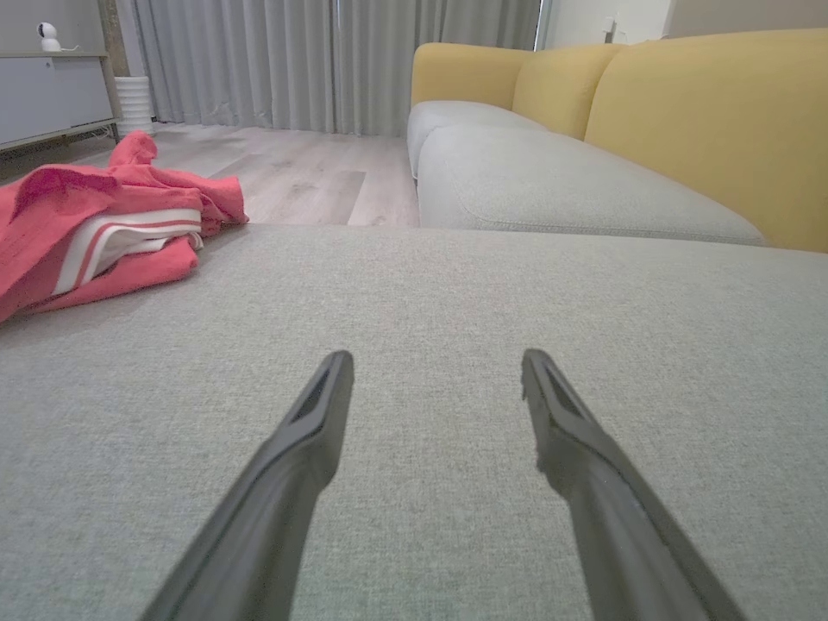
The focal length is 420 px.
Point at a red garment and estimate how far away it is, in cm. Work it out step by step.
Pixel: (11, 248)
Endpoints: (37, 169), (71, 304)
Span in the image = sqrt((71 - 37)^2 + (304 - 169)^2) = 139 px
Real span ≈ 8.5 cm
Depth = focal length * real span / span in the image = 420 * 8.5 / 139 = 25.7 cm
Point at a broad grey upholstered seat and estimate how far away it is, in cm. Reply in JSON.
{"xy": [774, 369], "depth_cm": 26.0}
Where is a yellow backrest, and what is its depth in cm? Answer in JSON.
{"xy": [817, 126], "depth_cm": 67.2}
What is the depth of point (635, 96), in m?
1.252
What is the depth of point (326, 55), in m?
3.209
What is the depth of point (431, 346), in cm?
25.5
